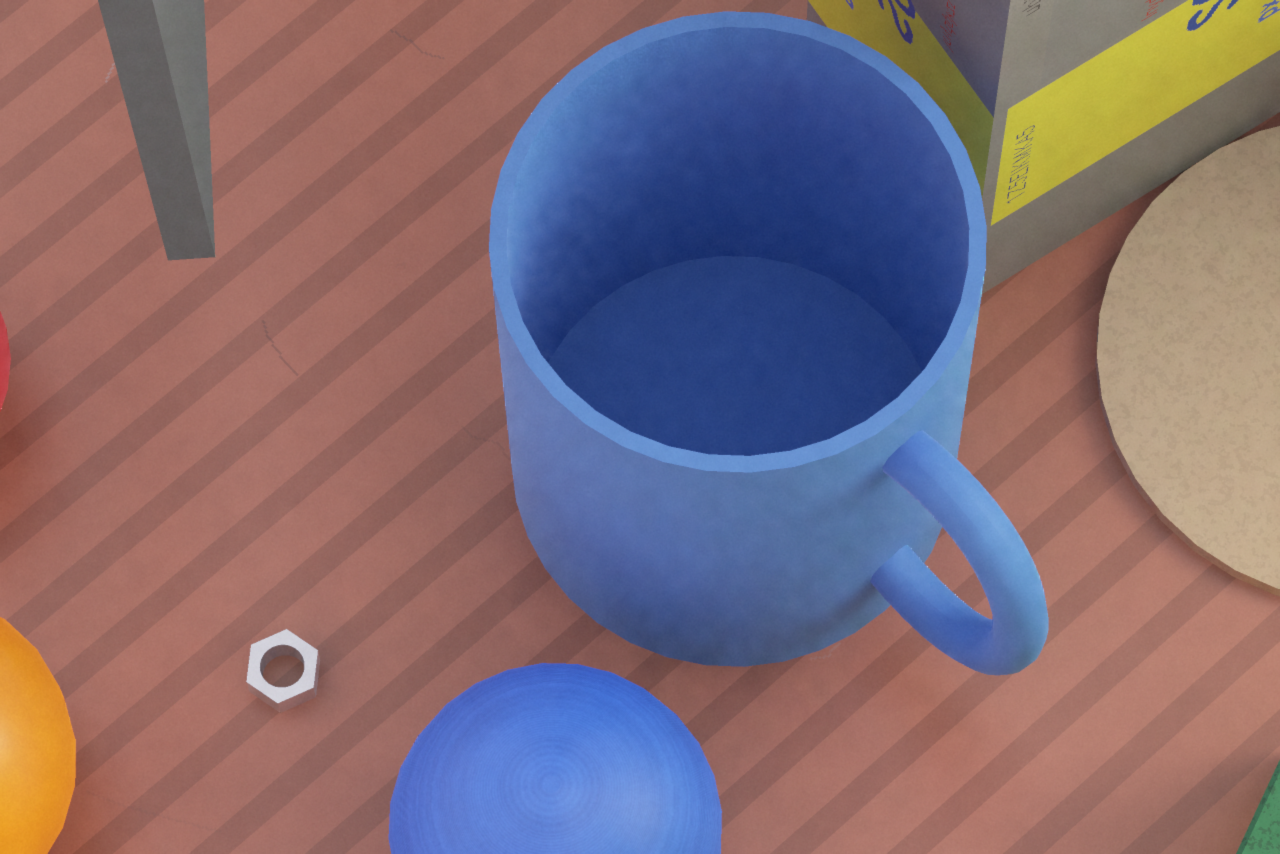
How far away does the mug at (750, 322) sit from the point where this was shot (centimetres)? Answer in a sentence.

That's 96.0 cm.

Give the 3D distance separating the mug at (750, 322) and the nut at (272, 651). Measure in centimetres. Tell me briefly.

Roughly 11.4 cm.

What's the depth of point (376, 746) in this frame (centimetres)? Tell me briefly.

Looks like 93.6 cm.

